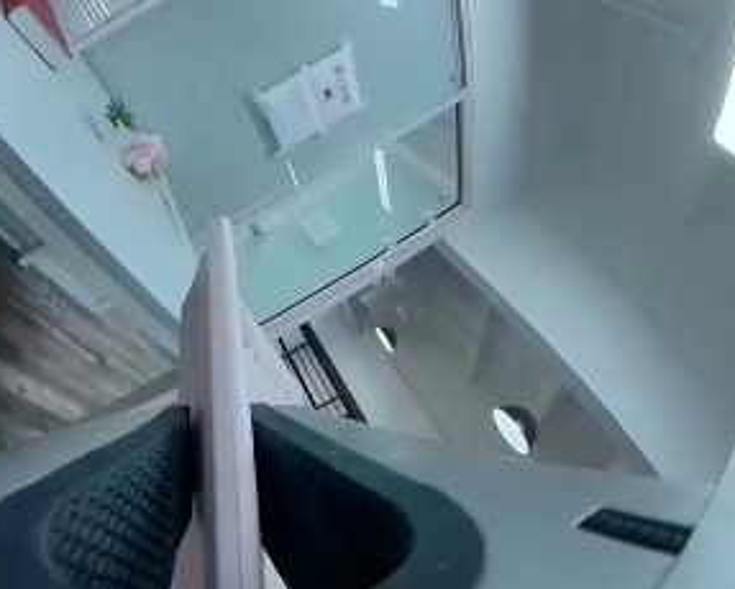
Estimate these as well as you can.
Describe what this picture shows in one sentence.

A view from a gripper with dark textured fingers shows a room with pale walls, round lights, a pink flower and a greenish glassy surface with a white printed item on it.

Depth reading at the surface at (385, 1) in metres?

1.50 m.

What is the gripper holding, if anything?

A thin, pale pinkish-white object

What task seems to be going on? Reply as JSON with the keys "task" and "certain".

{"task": "moving a thin, pale object held in the gripper", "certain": false}

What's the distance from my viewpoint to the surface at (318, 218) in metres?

2.39 m.

